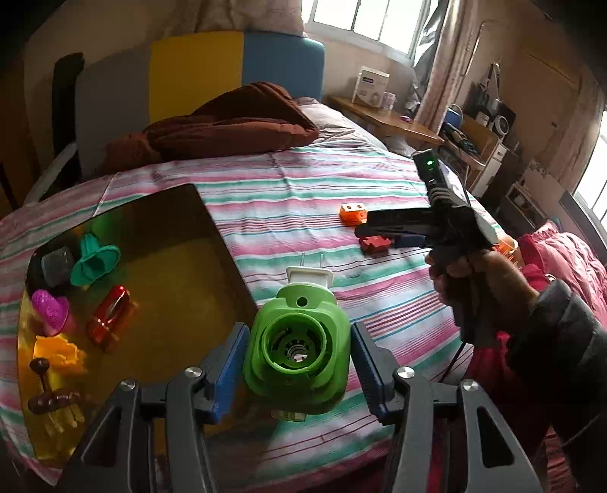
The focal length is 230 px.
1. Hey, which is nearer the camera, the spot at pixel x=406, y=241 or the spot at pixel x=203, y=87?
a) the spot at pixel x=406, y=241
b) the spot at pixel x=203, y=87
a)
2. What is the distance between the spot at pixel x=307, y=363 and the spot at pixel x=406, y=241, measured point to point?
a) 29.1 cm
b) 60.0 cm
a)
3. Roughly how far is the spot at pixel x=249, y=200 from the spot at pixel x=190, y=248 in the actual scene?
a) 19.3 cm
b) 13.1 cm
b)
4. what is distance of the spot at pixel x=249, y=200 to the camera
a) 16.2 cm
b) 7.4 cm
c) 35.6 cm
c)
5. Compute the norm of the vector from the spot at pixel x=447, y=101 to the spot at pixel x=203, y=87.
a) 90.7 cm
b) 154.0 cm
b)
6. Say which is nearer to the lens: the spot at pixel x=190, y=248 or the spot at pixel x=199, y=103.
a) the spot at pixel x=199, y=103
b) the spot at pixel x=190, y=248
b)
